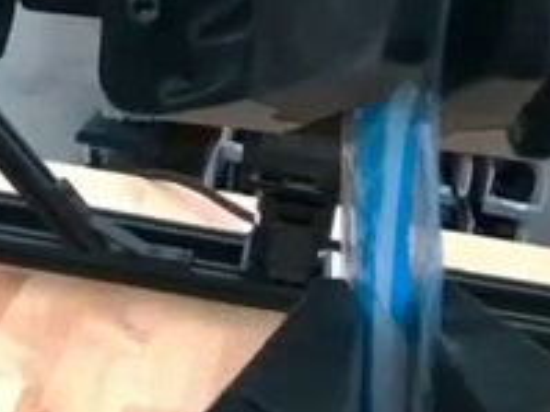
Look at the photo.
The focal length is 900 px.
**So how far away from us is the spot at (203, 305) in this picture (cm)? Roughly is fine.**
Roughly 62 centimetres from the viewpoint.

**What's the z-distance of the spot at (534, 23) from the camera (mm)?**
Somewhere near 89 millimetres.

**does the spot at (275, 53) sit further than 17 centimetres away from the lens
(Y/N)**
N

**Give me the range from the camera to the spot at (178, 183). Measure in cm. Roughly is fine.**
Roughly 78 centimetres.

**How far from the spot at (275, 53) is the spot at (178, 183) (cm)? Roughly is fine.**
They're about 68 centimetres apart.

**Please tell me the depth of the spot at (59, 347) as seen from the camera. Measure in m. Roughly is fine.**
The camera is 0.56 metres from the spot at (59, 347).

